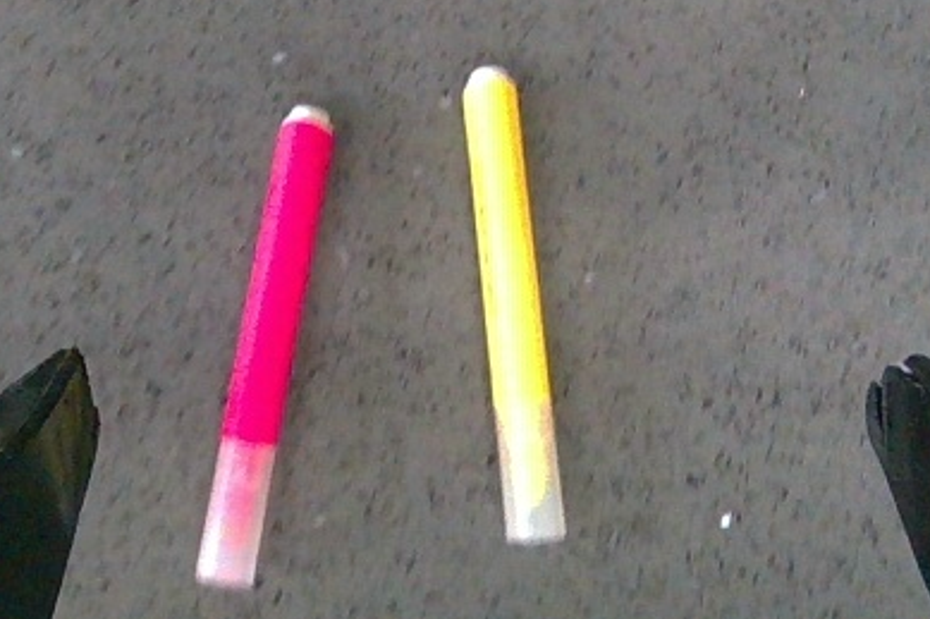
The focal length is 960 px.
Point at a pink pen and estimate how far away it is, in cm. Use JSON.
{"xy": [304, 144], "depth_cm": 28.1}
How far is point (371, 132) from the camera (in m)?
0.294
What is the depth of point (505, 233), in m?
0.269
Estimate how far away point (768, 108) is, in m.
0.287
